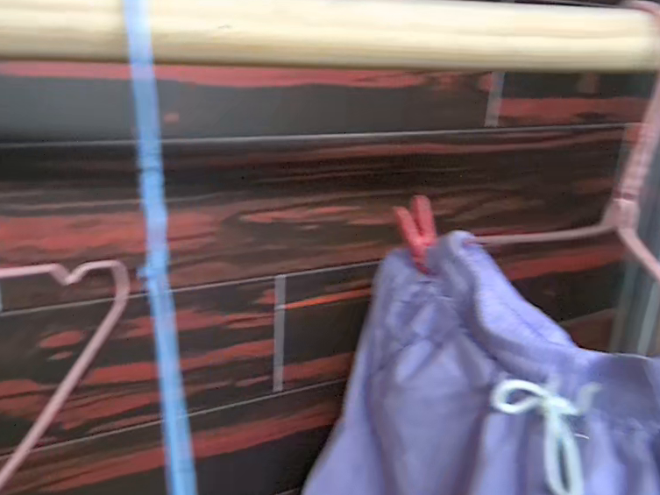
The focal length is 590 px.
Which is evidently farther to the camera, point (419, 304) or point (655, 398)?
point (419, 304)

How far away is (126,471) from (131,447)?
0.075ft

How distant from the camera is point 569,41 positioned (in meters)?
0.296

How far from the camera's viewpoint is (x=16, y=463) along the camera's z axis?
0.429 meters

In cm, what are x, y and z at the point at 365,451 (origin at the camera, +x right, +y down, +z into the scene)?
(3.0, 16.9, 50.8)

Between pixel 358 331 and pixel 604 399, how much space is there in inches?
10.58

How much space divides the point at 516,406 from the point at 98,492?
34.5 centimetres

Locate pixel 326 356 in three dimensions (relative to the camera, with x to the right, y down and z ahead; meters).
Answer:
(-0.004, 0.099, 0.560)

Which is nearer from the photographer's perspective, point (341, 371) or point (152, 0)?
point (152, 0)

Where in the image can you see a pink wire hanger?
[624,215]

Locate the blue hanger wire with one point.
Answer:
(168, 401)

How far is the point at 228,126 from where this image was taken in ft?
1.480

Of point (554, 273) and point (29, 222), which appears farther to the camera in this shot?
point (554, 273)

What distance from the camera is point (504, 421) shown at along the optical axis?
1.210 feet

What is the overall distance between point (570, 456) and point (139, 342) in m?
0.314

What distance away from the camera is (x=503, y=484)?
36.8 cm

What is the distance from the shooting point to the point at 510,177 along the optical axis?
0.620 meters

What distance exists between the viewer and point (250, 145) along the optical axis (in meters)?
0.465

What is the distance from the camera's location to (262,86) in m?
0.458
